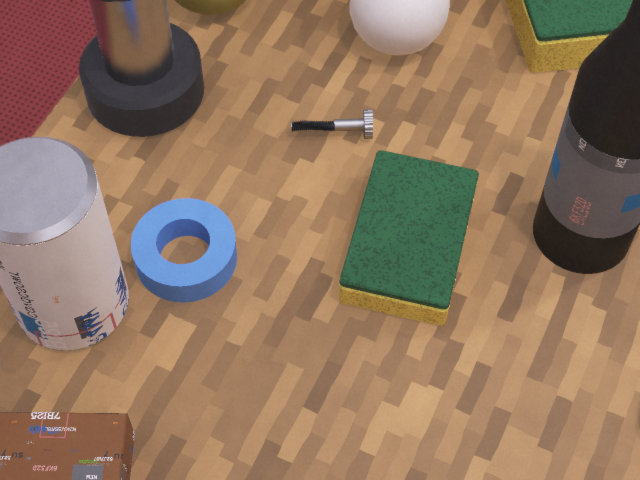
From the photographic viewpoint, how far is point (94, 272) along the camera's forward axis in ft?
1.920

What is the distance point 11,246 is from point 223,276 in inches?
5.82

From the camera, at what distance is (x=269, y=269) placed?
66.9cm

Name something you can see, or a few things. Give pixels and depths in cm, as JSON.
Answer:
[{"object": "bolt", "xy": [340, 124], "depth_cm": 71.3}]

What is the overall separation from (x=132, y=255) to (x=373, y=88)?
20.6 centimetres

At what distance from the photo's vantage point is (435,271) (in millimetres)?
638

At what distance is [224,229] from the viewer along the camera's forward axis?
0.661 metres

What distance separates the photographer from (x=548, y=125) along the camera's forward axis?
72.9 cm

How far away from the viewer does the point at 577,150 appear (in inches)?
23.12

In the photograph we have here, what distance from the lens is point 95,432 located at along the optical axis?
580mm

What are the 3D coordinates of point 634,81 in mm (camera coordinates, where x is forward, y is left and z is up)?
(537, -152, 77)

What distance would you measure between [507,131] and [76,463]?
347 mm

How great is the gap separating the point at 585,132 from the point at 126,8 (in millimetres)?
271

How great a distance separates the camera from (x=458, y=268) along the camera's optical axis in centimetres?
67.0

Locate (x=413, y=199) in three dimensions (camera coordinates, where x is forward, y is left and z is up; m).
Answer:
(0.665, -0.056, 0.024)

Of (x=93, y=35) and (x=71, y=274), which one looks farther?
(x=93, y=35)

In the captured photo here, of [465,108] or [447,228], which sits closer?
[447,228]

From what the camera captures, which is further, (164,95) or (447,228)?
(164,95)
